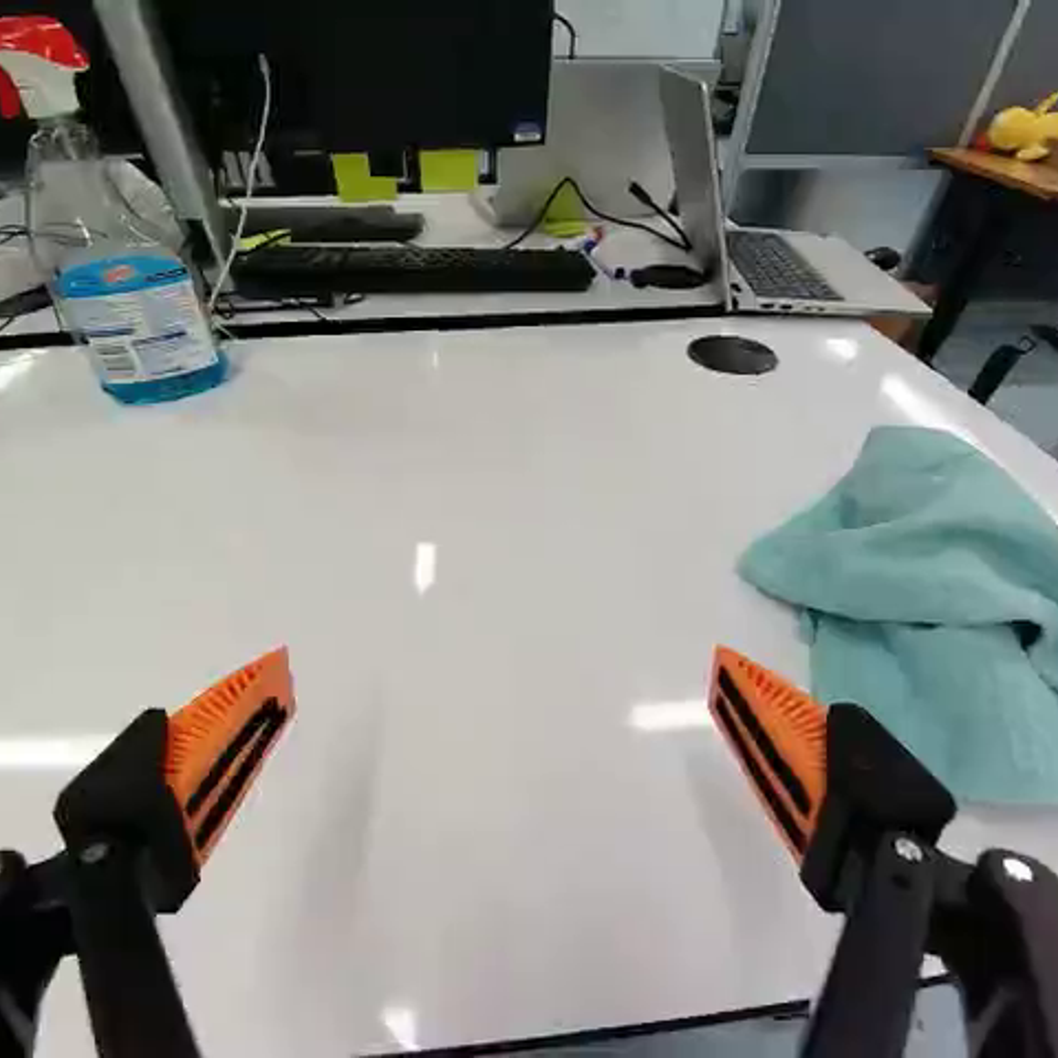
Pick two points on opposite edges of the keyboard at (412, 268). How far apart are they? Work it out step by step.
True size: about 44.3 cm
Edge pixels: (232, 273), (589, 264)
Size in the image = sqrt((589 - 232)^2 + (273 - 264)^2) = 357 px
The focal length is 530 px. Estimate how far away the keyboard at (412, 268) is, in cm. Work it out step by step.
Depth = focal length * true size / size in the image = 530 * 44.3 / 357 = 65.8 cm
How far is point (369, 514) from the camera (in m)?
0.37
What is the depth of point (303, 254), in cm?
68.3
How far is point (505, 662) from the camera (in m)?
0.28
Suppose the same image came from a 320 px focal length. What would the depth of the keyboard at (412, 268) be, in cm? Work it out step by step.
Depth = focal length * true size / size in the image = 320 * 44.3 / 357 = 39.7 cm
